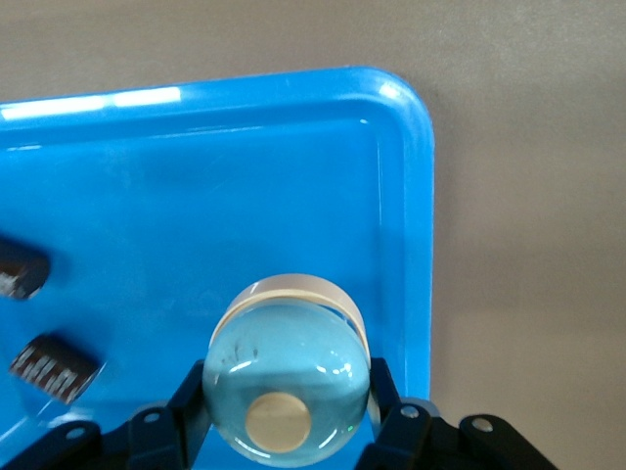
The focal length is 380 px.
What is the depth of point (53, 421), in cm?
30.0
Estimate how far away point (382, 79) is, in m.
0.17
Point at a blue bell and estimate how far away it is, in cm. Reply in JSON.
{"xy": [288, 362], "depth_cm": 11.5}
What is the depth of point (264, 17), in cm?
19.4
